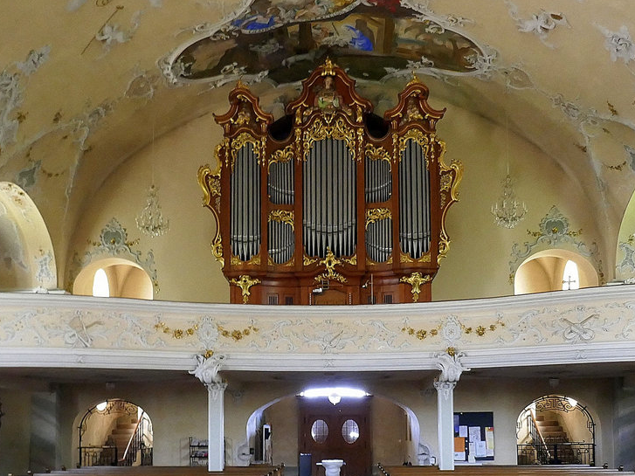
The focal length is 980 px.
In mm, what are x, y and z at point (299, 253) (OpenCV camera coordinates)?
(-384, 332, 20666)

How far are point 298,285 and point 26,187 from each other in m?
5.93

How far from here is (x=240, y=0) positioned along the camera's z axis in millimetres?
18797

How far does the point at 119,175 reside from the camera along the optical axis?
23.4m

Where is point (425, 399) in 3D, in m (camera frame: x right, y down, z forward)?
(2.56, 3.82, 23.10)

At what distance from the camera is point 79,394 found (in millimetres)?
23507

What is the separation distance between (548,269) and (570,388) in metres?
6.62

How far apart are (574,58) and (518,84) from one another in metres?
2.40

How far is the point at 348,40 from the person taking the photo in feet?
70.3

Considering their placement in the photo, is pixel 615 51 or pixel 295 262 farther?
pixel 295 262

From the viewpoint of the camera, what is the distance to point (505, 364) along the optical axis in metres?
18.2

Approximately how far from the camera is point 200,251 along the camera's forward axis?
23.4 m

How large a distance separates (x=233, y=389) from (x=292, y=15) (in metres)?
8.74

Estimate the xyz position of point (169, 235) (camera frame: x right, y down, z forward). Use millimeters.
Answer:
(-3513, -60, 23472)

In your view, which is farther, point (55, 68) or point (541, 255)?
point (541, 255)

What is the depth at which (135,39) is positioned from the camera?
19.1m

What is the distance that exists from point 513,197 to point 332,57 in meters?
5.35

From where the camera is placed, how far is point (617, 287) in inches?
667

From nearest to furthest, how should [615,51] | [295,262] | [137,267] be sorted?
1. [615,51]
2. [295,262]
3. [137,267]

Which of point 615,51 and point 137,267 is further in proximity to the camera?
point 137,267

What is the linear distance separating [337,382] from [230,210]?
4.76 metres

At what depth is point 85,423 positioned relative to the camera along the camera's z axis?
26081mm

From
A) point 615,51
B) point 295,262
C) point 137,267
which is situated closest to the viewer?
point 615,51
